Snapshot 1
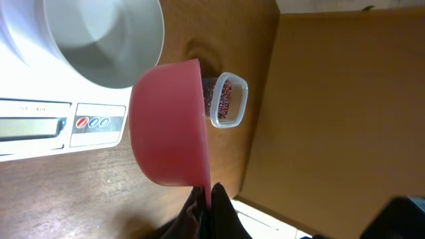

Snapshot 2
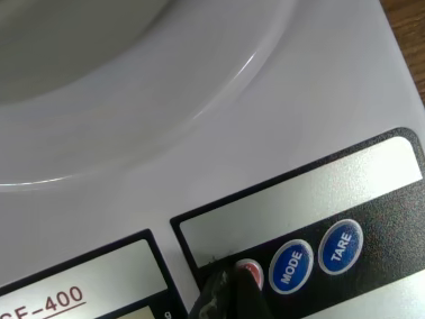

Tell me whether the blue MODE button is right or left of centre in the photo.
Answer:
Right
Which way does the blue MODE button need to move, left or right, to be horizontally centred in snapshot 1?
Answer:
Right
